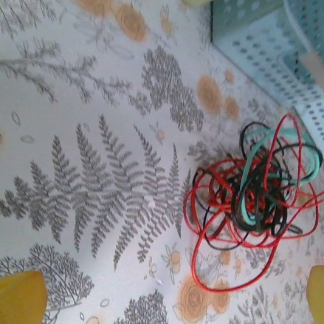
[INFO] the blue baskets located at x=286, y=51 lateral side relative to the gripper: Right
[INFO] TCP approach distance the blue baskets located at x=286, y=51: 25.6 cm
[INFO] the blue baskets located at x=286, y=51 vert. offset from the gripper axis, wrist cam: 6.0 cm up
